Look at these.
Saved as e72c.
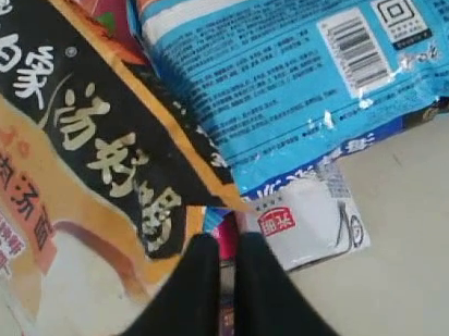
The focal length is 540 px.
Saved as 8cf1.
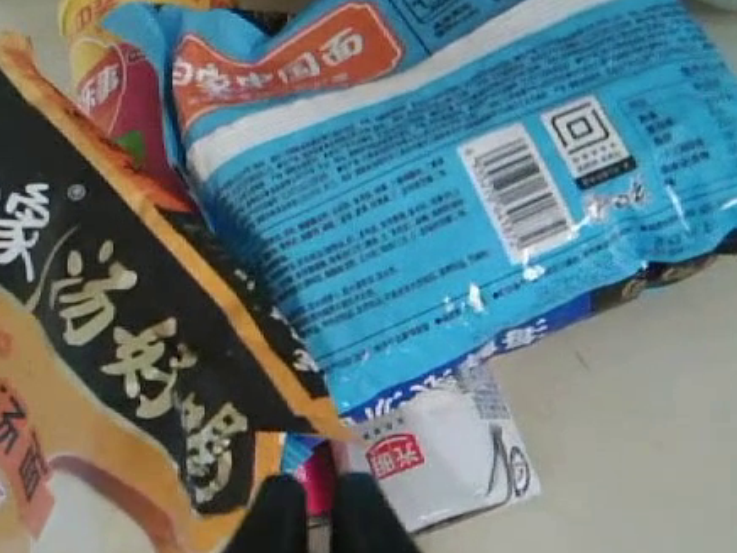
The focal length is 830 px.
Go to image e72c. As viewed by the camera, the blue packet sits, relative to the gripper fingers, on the right.
